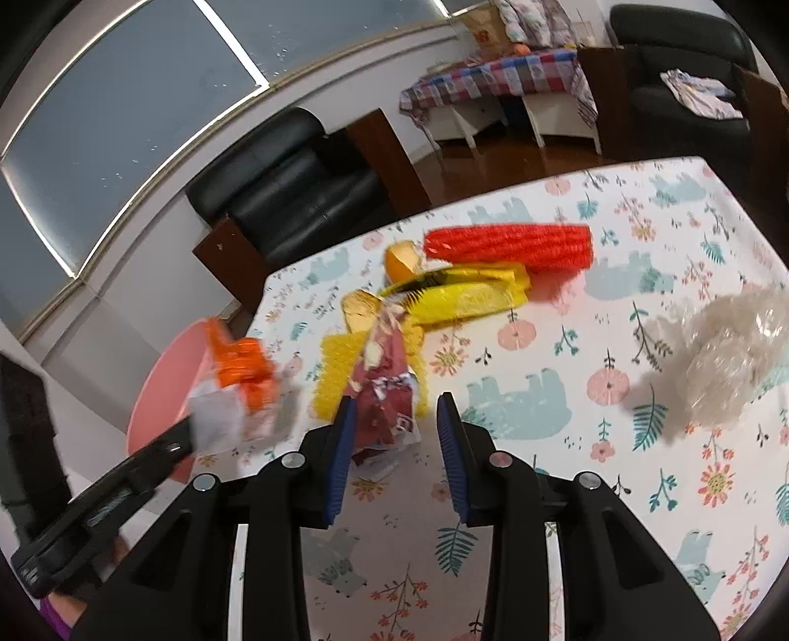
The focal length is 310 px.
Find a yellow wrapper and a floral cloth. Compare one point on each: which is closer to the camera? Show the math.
Yellow wrapper: pixel (472, 290), depth ≈ 16.6 cm
Floral cloth: pixel (568, 379), depth ≈ 13.2 cm
Comparison: 13.2 < 16.6
Closer to the camera: floral cloth
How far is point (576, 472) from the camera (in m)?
0.103
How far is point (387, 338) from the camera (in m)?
0.133
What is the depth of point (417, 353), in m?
0.184
